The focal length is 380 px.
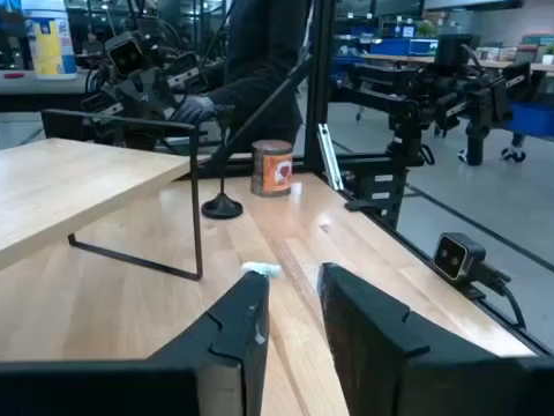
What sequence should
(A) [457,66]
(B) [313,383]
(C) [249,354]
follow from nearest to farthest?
(C) [249,354]
(B) [313,383]
(A) [457,66]

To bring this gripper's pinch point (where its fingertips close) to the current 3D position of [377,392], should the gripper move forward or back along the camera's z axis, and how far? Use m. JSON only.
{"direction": "back", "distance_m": 0.042}

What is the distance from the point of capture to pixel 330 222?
58.8cm

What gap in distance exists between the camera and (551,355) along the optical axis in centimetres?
34.7

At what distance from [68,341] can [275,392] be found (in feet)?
0.639

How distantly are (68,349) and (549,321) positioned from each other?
6.219 feet

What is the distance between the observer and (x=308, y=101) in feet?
2.533

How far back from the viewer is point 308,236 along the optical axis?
21.41 inches

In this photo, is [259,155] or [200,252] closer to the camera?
[200,252]

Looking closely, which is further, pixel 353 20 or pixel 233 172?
pixel 353 20

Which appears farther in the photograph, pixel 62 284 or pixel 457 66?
pixel 457 66

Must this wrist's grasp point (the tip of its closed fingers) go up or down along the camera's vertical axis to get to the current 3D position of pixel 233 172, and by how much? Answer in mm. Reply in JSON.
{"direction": "up", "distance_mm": 93}

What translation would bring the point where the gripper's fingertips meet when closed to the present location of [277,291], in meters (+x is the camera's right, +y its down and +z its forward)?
(-0.004, 0.073, 0.307)

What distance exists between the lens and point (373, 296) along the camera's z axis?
8.2 cm

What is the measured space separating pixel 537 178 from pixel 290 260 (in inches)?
144.00

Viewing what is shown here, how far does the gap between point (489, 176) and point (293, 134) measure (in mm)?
3154

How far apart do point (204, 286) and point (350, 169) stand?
51.8 centimetres

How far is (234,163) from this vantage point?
2.571 ft

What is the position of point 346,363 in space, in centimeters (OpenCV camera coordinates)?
(1.6, 3.5, 8.4)

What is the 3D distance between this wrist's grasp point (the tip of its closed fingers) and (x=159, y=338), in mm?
277

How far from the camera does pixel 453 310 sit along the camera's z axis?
0.402m

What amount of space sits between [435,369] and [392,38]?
5.032 m

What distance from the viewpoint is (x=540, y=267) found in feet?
6.634

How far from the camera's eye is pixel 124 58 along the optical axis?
0.519m

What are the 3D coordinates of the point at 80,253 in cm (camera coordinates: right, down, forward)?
(-25.6, 5.9, 47.0)

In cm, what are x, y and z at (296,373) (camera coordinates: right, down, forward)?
(1.6, 13.9, 31.3)

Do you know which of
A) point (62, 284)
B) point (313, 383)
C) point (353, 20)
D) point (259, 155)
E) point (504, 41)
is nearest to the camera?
point (313, 383)
